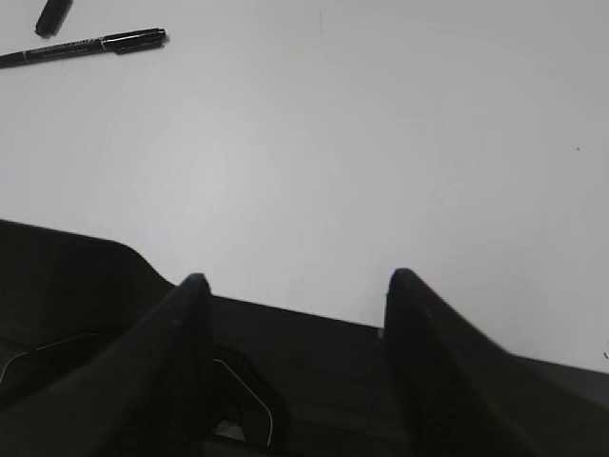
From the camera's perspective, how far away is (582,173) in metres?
0.346

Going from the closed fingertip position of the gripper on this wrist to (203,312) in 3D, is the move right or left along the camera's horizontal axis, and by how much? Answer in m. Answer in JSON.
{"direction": "left", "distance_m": 0.023}

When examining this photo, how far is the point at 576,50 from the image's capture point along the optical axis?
1.228ft

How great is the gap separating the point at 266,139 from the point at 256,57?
72 millimetres

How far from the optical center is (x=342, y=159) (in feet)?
1.152

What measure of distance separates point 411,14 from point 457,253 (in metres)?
0.199

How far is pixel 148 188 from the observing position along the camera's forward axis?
347mm

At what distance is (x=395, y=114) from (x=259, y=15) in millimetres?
140

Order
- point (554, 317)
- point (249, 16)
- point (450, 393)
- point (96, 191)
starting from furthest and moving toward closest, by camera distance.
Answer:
1. point (249, 16)
2. point (96, 191)
3. point (554, 317)
4. point (450, 393)

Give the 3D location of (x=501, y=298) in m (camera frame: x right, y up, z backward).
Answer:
(0.134, -0.060, -0.322)

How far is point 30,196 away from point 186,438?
1.018ft

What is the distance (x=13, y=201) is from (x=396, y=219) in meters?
0.280

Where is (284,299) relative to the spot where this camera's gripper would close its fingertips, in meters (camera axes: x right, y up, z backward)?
(-0.014, -0.036, -0.203)

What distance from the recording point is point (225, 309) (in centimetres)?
34.0

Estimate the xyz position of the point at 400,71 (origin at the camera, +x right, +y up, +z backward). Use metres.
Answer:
(0.074, 0.110, -0.371)

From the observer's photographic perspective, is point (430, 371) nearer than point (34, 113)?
Yes

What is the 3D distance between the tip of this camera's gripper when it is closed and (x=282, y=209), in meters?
0.222

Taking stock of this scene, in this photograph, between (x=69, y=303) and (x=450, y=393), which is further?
(x=69, y=303)

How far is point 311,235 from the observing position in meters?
0.336

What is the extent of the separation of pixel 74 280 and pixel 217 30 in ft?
0.735

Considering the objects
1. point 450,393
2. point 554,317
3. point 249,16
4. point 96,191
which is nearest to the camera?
point 450,393

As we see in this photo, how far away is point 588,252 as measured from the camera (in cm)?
33.0

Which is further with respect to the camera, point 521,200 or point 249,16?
point 249,16

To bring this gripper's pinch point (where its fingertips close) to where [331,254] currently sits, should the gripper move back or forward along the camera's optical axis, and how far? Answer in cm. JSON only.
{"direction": "forward", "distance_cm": 21.0}

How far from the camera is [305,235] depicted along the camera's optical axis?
0.336m

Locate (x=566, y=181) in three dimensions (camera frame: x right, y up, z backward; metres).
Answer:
(0.190, 0.022, -0.344)

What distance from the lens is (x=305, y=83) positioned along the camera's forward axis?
0.369 metres
